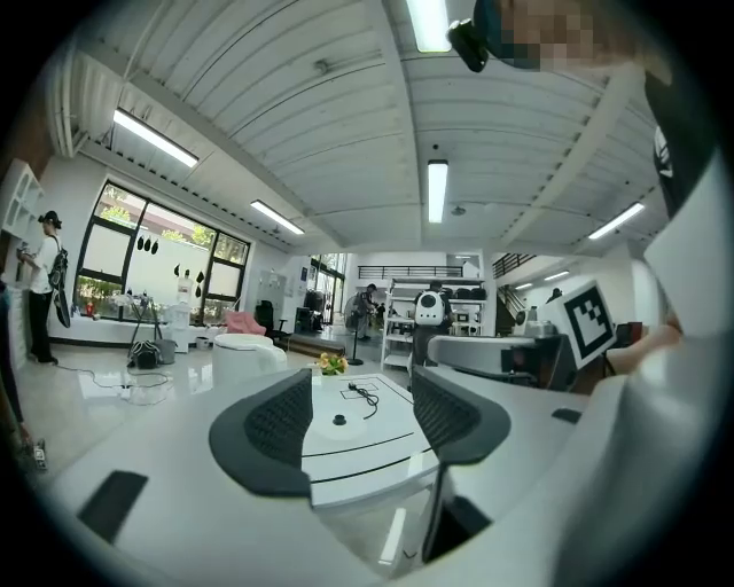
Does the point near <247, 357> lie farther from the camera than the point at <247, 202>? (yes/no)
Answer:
no
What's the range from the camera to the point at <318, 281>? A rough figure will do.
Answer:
490 cm
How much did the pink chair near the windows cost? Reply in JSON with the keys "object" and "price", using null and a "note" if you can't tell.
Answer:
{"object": "pink chair", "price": null, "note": "The price can't be told from the photo."}
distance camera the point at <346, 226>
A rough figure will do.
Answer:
351 cm
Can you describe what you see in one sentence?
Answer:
I see a bright indoor room through a wide fisheye view, with dark gripper jaws in front of a white table holding a black cable, and people, shelves and large windows in the background.
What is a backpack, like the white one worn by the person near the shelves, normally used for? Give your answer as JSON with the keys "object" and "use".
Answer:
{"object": "backpack", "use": "carrying belongings on one's back"}
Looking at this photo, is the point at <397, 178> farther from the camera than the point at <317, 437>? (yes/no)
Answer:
yes
